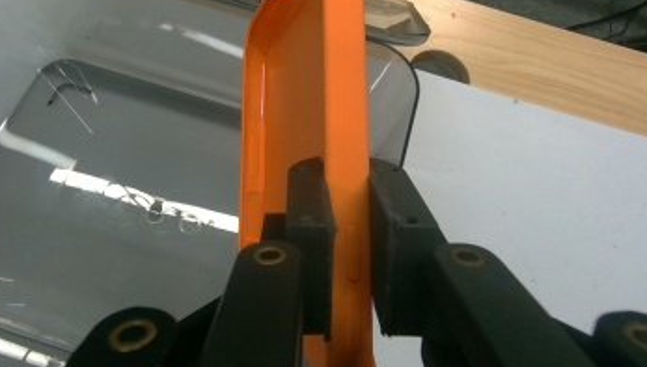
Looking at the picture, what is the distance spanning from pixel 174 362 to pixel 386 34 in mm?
174

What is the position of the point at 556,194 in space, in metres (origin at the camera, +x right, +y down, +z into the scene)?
(0.156, 0.007, 0.278)

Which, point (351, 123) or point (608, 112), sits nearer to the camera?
point (351, 123)

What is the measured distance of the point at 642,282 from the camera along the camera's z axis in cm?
26.6

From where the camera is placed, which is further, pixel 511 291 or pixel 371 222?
pixel 371 222

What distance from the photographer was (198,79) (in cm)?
27.1

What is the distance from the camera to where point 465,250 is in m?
0.07

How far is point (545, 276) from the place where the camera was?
0.848 feet

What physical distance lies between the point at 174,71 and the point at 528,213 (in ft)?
0.83

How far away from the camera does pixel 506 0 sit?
122.7 centimetres

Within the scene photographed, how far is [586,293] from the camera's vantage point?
0.26 m

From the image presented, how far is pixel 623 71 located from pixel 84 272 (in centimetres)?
43.2

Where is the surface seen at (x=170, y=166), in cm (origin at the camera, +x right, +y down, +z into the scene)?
(-9.6, -1.1, 24.9)

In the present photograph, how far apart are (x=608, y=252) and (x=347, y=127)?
256mm

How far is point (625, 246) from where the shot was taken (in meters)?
0.27

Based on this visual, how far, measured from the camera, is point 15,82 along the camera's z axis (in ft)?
0.83

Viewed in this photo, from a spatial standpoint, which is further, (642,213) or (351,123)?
(642,213)
